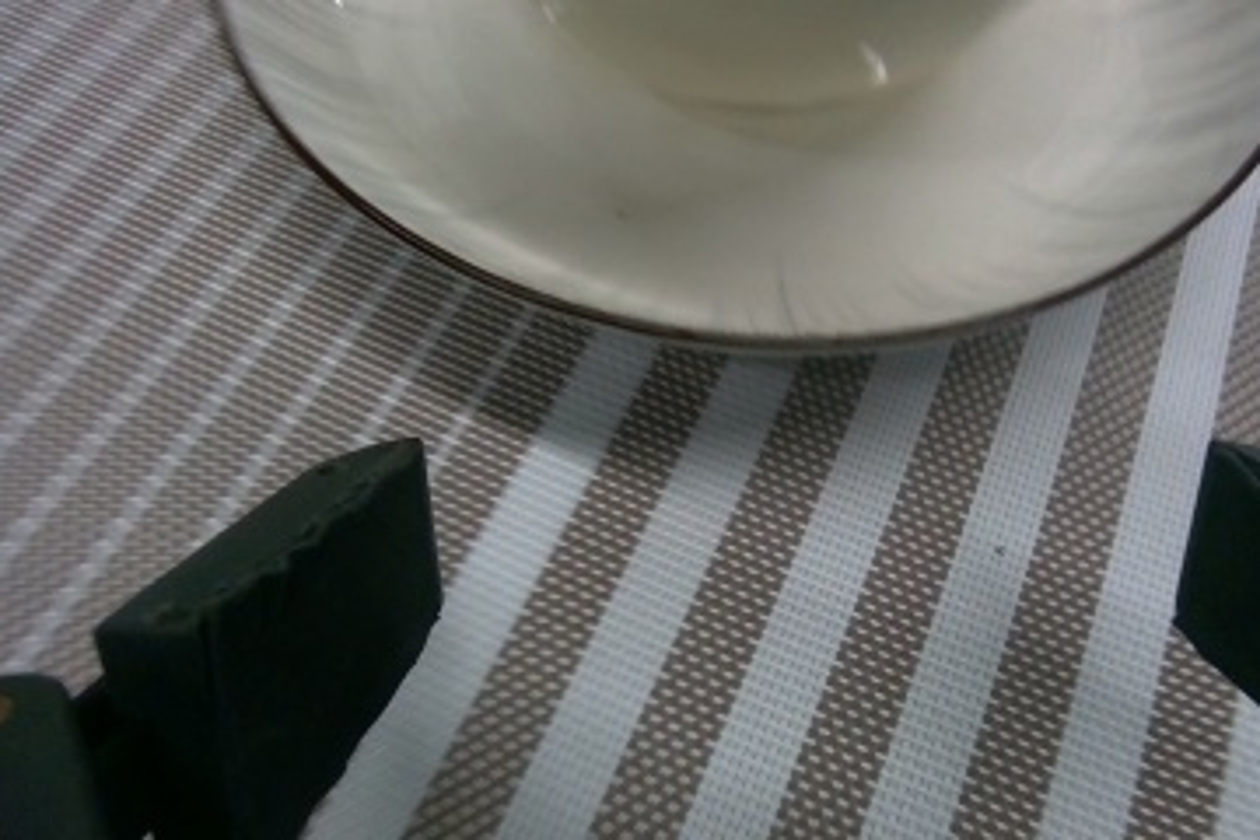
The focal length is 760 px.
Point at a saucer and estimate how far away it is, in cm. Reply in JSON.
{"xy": [764, 264], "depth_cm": 12.4}
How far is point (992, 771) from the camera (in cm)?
10.7
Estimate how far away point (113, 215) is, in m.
0.134
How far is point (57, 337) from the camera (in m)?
0.125
